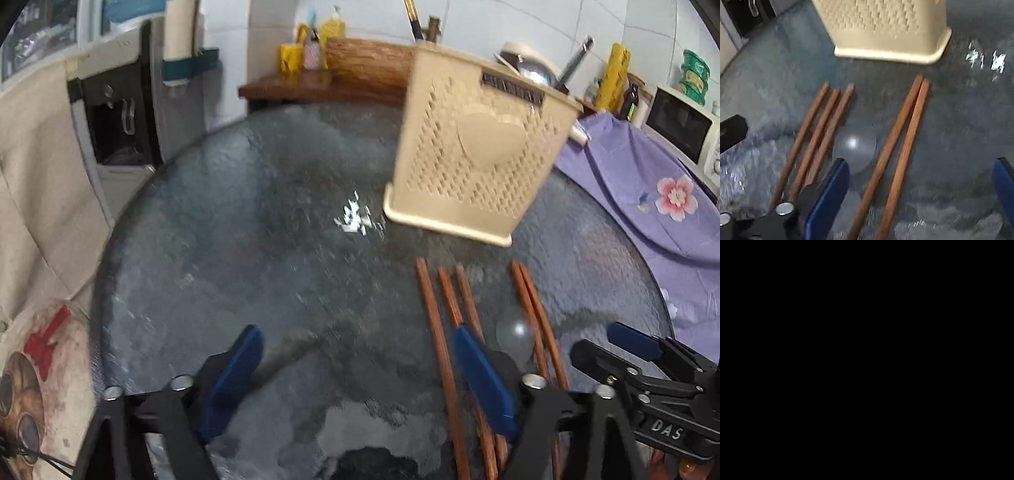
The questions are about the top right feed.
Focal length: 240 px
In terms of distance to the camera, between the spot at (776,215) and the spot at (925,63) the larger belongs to the spot at (925,63).
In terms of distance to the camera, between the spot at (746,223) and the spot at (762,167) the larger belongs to the spot at (762,167).
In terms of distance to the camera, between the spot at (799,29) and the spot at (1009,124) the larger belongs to the spot at (799,29).
